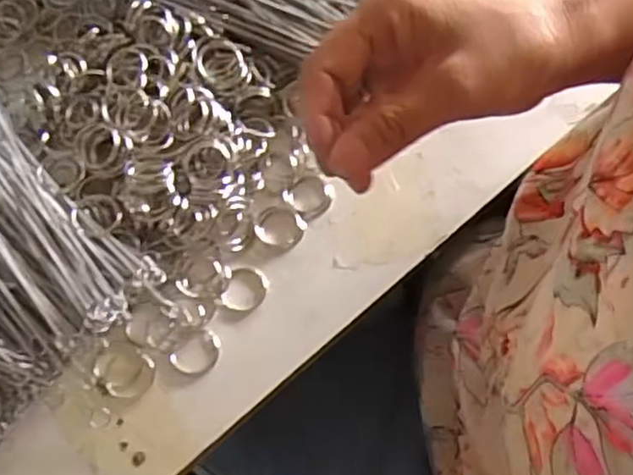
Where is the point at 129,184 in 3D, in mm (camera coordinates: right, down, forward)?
(-97, -28, 346)

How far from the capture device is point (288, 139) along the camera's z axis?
38.8cm

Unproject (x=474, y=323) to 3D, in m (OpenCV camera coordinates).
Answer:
(0.083, 0.045, 0.355)

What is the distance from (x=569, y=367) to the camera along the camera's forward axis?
205 mm

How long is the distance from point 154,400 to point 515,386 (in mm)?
184

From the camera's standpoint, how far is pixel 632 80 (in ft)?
0.805

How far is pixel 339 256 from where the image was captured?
0.364m

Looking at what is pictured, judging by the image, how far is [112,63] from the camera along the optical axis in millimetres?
379

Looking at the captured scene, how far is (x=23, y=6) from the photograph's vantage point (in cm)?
41.0

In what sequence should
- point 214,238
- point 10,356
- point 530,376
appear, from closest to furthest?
point 530,376, point 10,356, point 214,238

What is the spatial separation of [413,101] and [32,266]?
20.7 centimetres

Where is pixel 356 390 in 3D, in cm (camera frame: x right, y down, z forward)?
(2.7, 10.4, 45.8)

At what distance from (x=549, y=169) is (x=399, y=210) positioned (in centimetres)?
8.6

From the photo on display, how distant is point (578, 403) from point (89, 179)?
27.2 cm

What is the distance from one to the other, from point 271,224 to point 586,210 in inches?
7.05

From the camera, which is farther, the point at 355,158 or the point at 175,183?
the point at 175,183

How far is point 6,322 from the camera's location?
1.079 feet

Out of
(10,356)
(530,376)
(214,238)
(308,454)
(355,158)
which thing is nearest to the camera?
(530,376)

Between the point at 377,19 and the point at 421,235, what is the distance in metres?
0.138

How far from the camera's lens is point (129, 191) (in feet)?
1.140

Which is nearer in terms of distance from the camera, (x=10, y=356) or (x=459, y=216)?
(x=10, y=356)

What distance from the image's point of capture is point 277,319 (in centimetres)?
34.9
